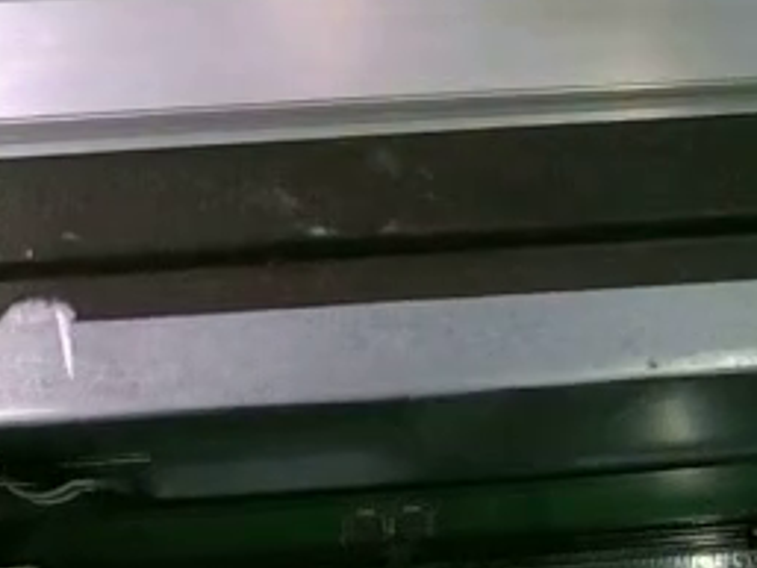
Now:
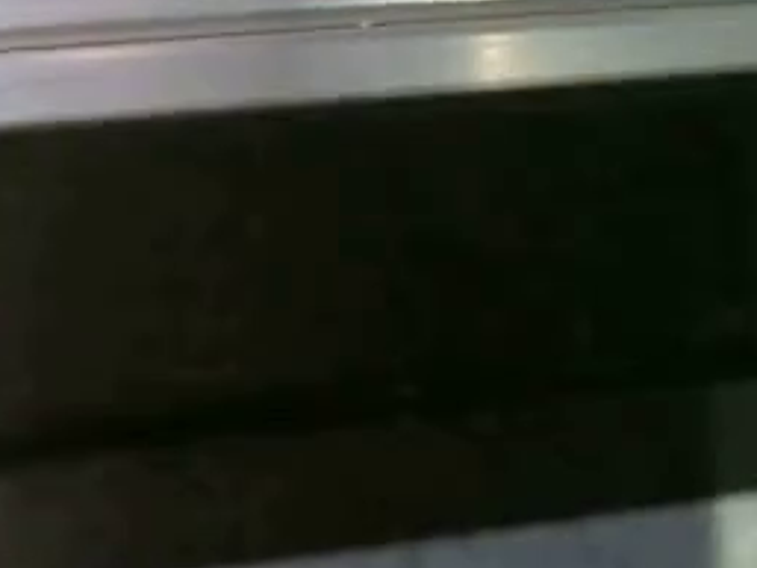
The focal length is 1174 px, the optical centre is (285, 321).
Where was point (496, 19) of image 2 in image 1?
hidden
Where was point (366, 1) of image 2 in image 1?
hidden
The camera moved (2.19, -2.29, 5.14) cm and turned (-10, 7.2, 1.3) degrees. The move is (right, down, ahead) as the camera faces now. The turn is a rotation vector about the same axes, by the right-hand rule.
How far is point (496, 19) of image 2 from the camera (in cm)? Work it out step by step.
Same point in image 1: hidden, so can't triangulate
Depth by eye ≈ 22.3 cm
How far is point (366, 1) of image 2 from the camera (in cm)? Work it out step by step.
Same point in image 1: hidden, so can't triangulate
Depth by eye ≈ 22.0 cm
